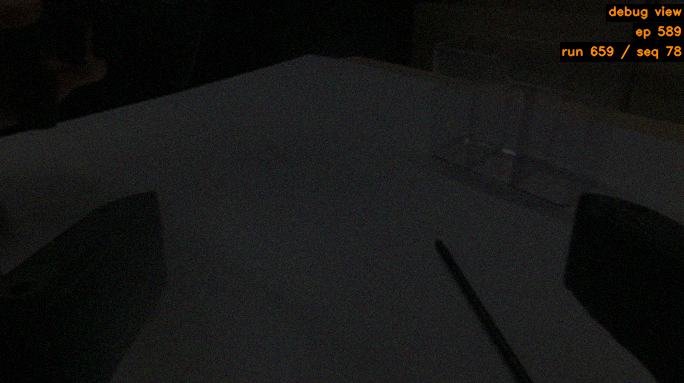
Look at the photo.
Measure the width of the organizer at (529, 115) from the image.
130 mm

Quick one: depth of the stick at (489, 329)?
216 mm

